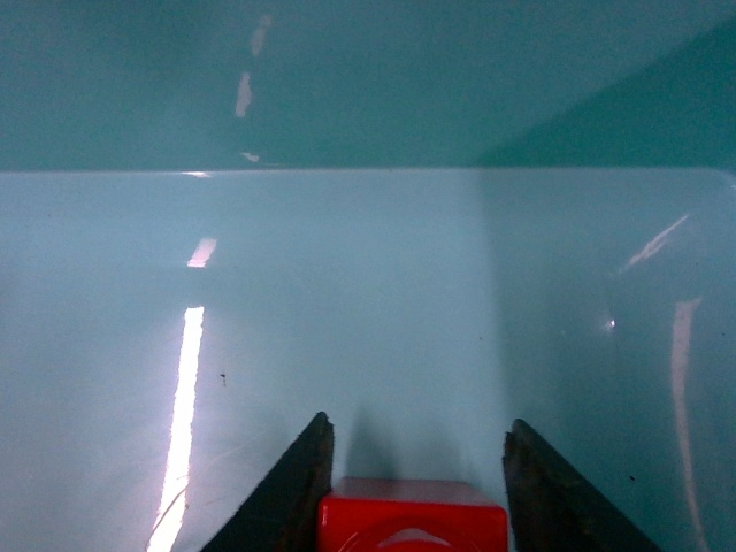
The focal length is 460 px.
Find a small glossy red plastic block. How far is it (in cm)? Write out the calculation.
Pixel: (366, 514)
Opposite edges: (320, 514), (506, 514)
Size in pixels = 506 - 320 = 186 px
True size ≈ 3.2 cm
Distance = focal length × true size / size in pixels = 460 × 3.2 / 186 = 7.9 cm
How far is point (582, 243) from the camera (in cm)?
12.4
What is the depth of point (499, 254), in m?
0.124
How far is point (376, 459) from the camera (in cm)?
11.0
